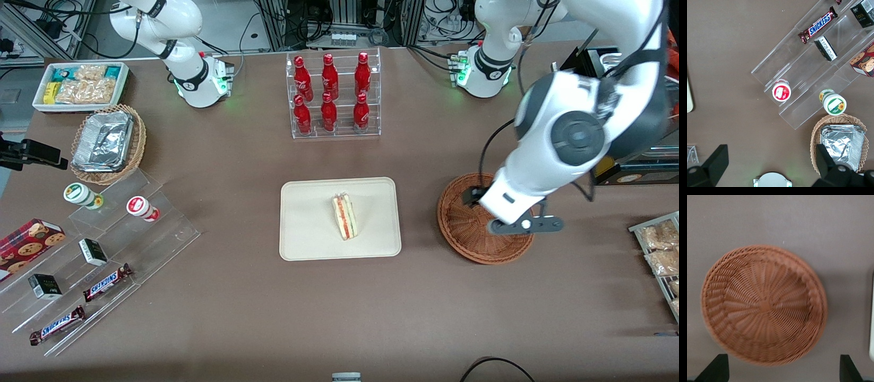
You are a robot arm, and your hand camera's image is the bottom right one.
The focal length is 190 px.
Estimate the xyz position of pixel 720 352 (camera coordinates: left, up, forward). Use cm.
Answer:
(16.9, -18.2, 54.6)

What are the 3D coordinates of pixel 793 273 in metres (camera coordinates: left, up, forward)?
(-0.031, 0.036, 0.446)

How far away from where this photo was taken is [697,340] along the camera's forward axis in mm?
548

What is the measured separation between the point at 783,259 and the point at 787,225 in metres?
0.09

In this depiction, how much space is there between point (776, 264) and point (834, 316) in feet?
0.64

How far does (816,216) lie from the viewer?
16.69 inches

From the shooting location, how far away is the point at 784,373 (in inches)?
20.82

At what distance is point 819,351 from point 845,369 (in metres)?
0.40

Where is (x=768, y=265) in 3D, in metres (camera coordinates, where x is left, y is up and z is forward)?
(0.027, 0.053, 0.453)

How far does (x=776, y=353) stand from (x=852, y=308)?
8.88 inches

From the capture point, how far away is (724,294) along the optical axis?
488mm

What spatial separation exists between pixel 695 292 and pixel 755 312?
16.8cm

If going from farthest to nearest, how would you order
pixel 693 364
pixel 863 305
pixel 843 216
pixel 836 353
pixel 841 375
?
pixel 693 364 → pixel 836 353 → pixel 863 305 → pixel 843 216 → pixel 841 375

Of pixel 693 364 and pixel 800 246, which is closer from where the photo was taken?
pixel 800 246

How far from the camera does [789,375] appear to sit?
528mm

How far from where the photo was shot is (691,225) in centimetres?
47.6

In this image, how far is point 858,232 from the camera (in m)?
0.42

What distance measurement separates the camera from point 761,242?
0.46 metres

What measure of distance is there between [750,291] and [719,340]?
0.461 ft

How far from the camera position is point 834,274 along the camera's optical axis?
0.45 meters

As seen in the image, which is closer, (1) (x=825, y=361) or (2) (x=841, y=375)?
(2) (x=841, y=375)

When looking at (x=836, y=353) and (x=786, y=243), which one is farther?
(x=836, y=353)

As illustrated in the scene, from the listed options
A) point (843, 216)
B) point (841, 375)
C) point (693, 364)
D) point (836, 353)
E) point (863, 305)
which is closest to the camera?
point (841, 375)
